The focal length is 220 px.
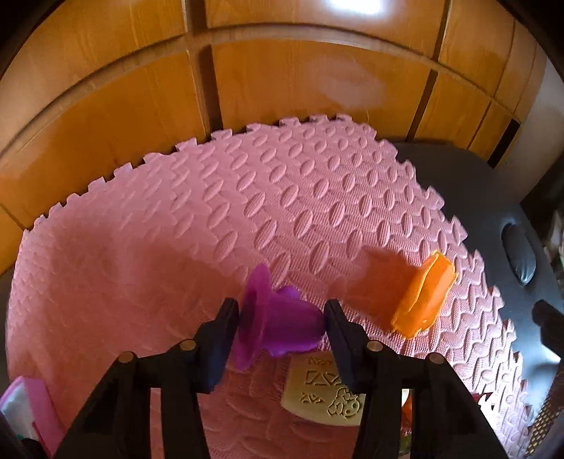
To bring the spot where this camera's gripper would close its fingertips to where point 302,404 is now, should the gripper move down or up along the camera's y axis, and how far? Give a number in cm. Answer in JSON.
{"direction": "down", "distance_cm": 4.3}

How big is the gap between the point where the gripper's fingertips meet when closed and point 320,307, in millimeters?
28

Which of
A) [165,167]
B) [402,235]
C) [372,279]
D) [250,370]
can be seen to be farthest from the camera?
[165,167]

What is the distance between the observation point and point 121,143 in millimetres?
188

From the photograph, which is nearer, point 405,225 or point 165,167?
point 405,225

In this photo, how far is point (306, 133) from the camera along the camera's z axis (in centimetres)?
23.9

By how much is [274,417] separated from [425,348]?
11.5 cm

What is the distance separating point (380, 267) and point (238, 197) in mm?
130

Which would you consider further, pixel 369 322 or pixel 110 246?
pixel 110 246

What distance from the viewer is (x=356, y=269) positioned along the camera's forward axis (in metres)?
0.152

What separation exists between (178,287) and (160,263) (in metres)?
0.027

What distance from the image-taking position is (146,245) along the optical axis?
15.5 centimetres

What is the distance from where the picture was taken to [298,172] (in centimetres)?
20.1

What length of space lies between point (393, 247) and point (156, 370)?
0.179 meters

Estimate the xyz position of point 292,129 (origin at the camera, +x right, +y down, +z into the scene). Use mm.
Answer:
(14, -147, 244)

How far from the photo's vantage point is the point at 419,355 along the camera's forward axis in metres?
0.118

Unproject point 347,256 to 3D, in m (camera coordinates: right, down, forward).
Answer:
(0.050, 0.008, 0.157)

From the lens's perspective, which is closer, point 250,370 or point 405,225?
point 250,370

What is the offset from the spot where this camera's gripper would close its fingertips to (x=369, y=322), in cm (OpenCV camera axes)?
(6.1, 1.7, 0.2)

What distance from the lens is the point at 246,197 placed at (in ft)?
0.598

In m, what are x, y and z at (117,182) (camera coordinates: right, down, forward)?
(-0.193, -0.075, 0.195)

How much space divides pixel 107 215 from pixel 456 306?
0.341 metres

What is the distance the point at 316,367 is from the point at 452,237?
0.624ft

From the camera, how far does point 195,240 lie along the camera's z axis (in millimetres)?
159

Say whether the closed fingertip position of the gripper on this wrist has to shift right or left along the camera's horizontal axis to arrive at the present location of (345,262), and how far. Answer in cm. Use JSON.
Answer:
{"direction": "right", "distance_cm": 4.8}

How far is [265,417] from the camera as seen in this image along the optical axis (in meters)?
0.099

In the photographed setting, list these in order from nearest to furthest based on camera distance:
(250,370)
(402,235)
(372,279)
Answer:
(250,370)
(372,279)
(402,235)
